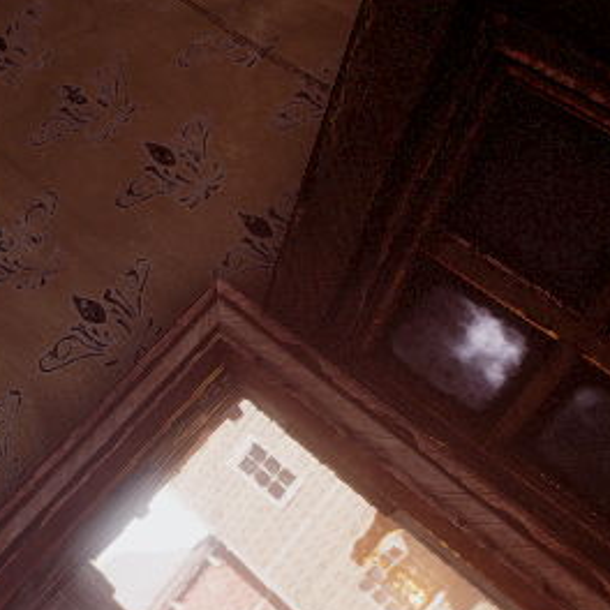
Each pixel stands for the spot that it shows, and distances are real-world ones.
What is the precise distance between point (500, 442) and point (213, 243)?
808 millimetres

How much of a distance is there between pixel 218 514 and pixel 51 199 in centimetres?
1611

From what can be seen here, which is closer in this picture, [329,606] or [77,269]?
[77,269]

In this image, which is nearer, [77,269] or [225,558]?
[77,269]

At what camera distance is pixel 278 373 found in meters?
1.54

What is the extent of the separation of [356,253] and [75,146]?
940 mm

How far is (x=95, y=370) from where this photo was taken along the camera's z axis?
1.68 metres

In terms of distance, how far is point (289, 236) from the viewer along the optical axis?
1507 mm

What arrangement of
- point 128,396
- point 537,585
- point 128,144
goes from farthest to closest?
point 128,144 → point 128,396 → point 537,585

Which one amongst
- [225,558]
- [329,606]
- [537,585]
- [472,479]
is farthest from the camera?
[225,558]

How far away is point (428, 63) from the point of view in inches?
47.8

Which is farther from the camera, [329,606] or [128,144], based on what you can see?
[329,606]

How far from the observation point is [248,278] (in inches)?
69.6

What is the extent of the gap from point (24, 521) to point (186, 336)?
1.71 feet

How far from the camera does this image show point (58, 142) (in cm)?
198

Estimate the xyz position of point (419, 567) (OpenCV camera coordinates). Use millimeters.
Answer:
(2413, 5711, 15834)

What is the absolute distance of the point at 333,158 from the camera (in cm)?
138

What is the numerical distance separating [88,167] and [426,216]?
1.00m

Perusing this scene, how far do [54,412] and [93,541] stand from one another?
0.33 metres

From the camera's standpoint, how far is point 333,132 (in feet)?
4.45

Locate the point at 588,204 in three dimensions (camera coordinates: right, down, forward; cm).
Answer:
(60, -20, 180)

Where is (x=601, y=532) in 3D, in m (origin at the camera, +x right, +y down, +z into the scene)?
(0.52, 0.41, 1.37)

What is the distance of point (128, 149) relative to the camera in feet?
6.40
